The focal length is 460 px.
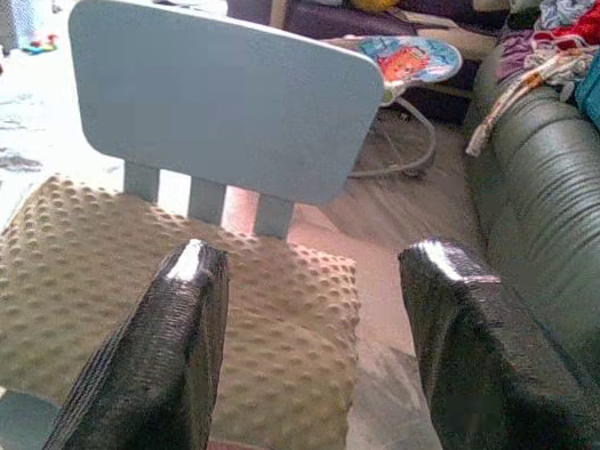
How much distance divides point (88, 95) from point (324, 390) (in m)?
0.436

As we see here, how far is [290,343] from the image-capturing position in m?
0.480

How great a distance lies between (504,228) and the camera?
3.564 ft

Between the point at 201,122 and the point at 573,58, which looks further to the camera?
the point at 573,58

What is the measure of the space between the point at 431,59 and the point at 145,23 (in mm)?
1194

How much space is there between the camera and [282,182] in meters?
0.590

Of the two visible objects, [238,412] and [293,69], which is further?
[293,69]

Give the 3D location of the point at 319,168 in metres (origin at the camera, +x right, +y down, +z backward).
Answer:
(0.024, -0.069, -0.575)

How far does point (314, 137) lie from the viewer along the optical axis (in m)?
0.558

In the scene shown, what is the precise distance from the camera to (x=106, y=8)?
0.514 meters

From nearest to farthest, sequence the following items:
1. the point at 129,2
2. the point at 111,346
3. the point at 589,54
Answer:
the point at 111,346 < the point at 129,2 < the point at 589,54

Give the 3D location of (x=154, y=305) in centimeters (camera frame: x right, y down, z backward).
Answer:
(-2.2, 1.2, -7.0)

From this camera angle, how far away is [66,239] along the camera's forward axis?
52.1 centimetres

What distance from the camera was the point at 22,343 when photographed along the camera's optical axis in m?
0.440

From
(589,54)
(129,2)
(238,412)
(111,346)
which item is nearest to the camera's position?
(111,346)

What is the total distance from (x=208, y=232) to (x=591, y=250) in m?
0.601

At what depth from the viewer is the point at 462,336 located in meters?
0.072

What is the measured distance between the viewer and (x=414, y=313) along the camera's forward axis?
9.9 cm

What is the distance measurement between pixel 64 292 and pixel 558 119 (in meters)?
1.039

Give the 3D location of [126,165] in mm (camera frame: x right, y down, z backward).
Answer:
(-227, -79, -606)

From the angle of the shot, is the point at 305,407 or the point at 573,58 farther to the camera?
the point at 573,58

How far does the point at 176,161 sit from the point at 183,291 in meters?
0.543

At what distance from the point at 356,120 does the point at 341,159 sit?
1.96 inches
